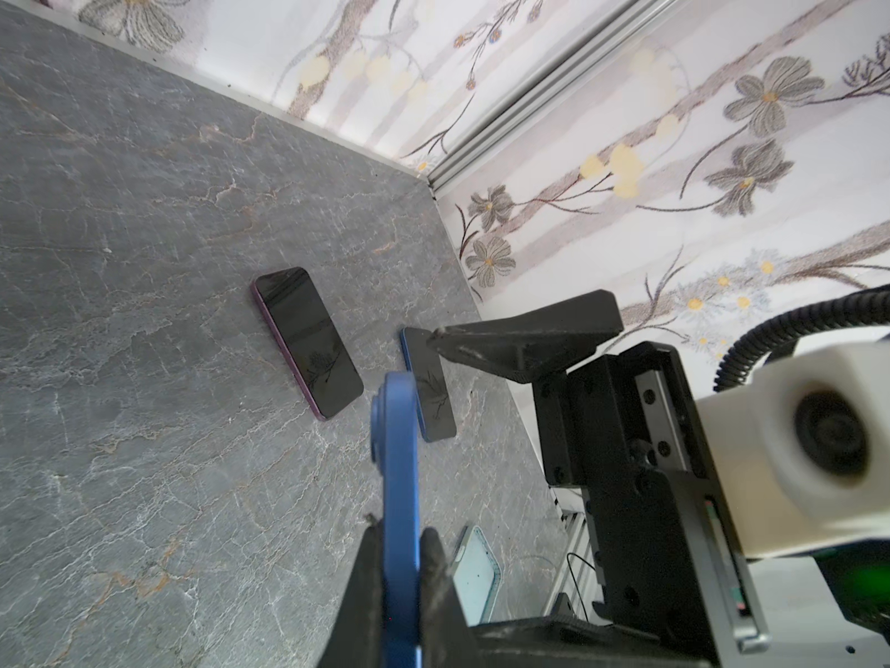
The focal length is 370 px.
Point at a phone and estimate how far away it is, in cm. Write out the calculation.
Location: (285, 290)
Endpoints: (275, 272), (343, 409)
Size in the image = √((343 − 275)² + (409 − 272)²) = 153 px
Real size ≈ 14.5 cm
Distance from the camera = focal length × real size ÷ size in the image = 370 × 14.5 ÷ 153 = 35.1 cm
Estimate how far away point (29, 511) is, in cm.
19.8
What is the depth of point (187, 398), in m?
0.276
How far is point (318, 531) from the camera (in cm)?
31.5
